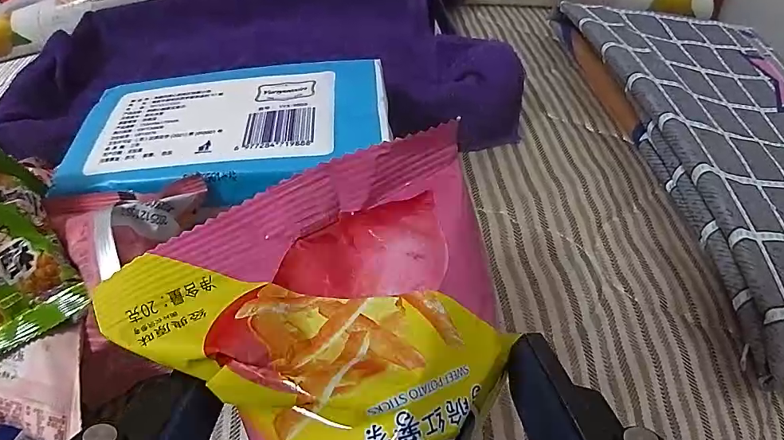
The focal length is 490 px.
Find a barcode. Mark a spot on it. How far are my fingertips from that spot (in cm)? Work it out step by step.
Where the fingertips would meet: at (375, 347), depth ≈ 12.9 cm
Barcode: at (270, 128), depth ≈ 20.3 cm
Ahead = object depth − fingertip depth = 20.3 − 12.9 = 7.4 cm
Right of the fingertips ≈ -4.4 cm
Down from the fingertips ≈ -7.2 cm
Straight-line distance = √(ahead² + right² + down²) = √(7.4² + (-4.4)² + (-7.2)²) = 11.2 cm
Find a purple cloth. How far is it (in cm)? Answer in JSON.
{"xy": [442, 74], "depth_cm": 29.2}
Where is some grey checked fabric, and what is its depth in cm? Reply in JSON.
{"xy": [748, 157], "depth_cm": 23.5}
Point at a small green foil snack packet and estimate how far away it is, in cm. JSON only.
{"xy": [17, 286], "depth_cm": 14.6}
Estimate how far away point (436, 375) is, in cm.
8.8
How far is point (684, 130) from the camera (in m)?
0.233
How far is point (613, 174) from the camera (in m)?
0.264
